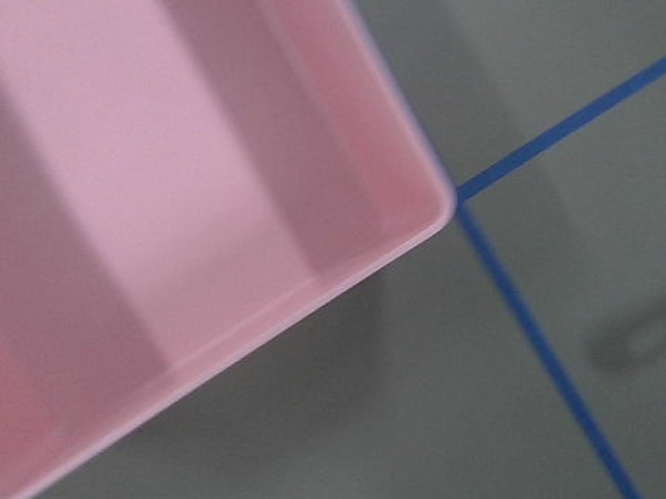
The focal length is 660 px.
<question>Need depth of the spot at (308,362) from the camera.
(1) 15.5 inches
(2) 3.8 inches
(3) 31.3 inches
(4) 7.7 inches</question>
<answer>1</answer>
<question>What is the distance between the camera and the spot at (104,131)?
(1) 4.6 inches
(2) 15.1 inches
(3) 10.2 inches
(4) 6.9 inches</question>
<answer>2</answer>
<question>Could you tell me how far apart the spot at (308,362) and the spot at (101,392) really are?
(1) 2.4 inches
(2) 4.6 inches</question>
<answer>2</answer>
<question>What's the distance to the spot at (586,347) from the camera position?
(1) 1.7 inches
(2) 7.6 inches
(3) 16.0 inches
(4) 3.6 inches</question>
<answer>3</answer>
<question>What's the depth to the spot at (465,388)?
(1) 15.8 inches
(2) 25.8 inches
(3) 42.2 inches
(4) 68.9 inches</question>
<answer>1</answer>
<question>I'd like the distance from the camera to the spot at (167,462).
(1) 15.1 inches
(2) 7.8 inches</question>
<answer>1</answer>
